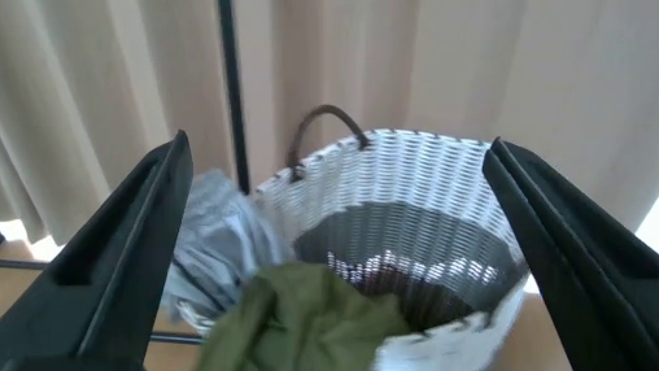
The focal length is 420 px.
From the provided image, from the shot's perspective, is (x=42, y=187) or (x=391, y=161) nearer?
(x=391, y=161)

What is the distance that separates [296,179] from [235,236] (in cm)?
16.9

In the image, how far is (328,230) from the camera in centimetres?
73.2

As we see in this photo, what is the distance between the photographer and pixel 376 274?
0.843 meters

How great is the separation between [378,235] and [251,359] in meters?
0.470

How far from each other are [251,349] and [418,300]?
543 mm

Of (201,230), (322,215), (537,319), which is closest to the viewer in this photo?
(201,230)

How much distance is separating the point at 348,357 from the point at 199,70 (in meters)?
0.649

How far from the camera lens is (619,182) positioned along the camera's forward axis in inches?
33.90

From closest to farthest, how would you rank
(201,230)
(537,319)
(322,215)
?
(201,230), (322,215), (537,319)

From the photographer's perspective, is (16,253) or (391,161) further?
(16,253)

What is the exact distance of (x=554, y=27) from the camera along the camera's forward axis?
0.762 metres

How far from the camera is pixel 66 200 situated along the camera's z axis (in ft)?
3.237

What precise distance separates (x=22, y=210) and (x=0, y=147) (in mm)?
173

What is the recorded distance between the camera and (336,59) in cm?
78.9

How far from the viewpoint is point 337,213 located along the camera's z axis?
727 millimetres

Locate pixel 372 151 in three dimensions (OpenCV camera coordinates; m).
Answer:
(0.069, -0.056, 0.684)

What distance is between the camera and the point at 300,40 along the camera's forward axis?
765 mm

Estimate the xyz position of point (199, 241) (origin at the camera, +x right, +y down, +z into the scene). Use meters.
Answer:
(-0.139, 0.060, 0.446)

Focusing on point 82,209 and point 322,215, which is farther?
point 82,209

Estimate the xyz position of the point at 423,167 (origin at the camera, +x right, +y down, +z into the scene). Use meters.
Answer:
(0.156, -0.030, 0.712)

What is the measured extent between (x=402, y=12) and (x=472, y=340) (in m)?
0.563

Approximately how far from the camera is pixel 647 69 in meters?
0.760
